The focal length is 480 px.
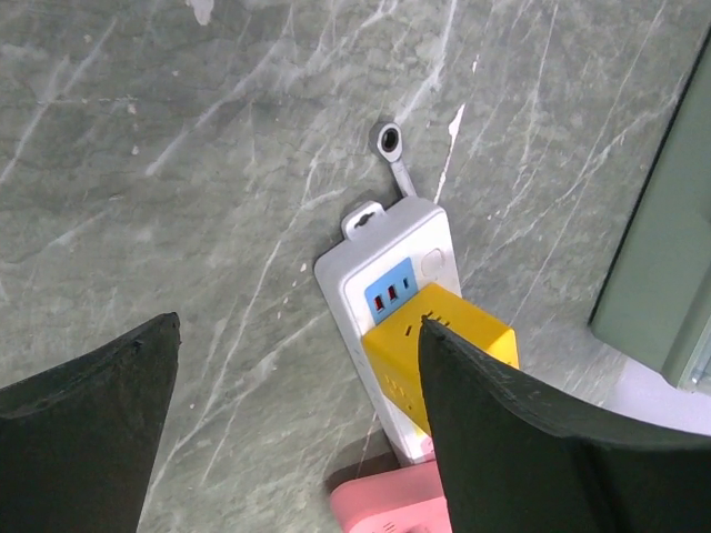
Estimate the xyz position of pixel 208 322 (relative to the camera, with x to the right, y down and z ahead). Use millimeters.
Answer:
(-75, 28, 237)

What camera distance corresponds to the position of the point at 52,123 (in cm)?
16.3

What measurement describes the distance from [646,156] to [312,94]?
45.0 centimetres

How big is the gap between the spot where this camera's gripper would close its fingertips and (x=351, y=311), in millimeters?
117

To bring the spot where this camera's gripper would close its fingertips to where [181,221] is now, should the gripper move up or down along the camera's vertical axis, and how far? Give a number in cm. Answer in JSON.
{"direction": "up", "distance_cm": 3.8}

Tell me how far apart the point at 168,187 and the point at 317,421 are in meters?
0.194

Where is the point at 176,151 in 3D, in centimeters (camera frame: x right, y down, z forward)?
(-7.6, -4.8, 19.6)

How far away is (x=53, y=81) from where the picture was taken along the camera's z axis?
159 mm

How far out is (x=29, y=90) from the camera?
0.155 metres

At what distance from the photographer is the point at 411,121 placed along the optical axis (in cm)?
28.4

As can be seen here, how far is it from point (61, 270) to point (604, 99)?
1.444 feet

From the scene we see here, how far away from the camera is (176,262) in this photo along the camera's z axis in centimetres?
21.4

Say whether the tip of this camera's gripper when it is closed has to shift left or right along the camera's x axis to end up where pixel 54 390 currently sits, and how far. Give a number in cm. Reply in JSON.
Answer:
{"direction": "left", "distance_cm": 3.7}

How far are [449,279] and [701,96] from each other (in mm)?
417

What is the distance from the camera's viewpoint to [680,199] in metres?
0.533

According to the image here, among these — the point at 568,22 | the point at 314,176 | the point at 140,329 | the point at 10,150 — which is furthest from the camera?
the point at 568,22

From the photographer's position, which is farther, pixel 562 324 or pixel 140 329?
pixel 562 324

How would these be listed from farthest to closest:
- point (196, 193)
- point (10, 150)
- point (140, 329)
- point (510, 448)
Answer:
point (196, 193), point (10, 150), point (140, 329), point (510, 448)

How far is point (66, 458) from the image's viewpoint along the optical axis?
0.079 metres

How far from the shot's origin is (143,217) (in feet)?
0.645

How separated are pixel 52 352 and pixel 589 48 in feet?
1.368

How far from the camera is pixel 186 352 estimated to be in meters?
0.234

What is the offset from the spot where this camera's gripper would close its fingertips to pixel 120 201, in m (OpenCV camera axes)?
(-0.078, -0.045, 0.040)

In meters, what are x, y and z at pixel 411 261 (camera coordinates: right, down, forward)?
(0.031, -0.003, 0.276)

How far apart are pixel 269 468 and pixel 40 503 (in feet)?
0.834

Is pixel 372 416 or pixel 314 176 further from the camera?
pixel 372 416
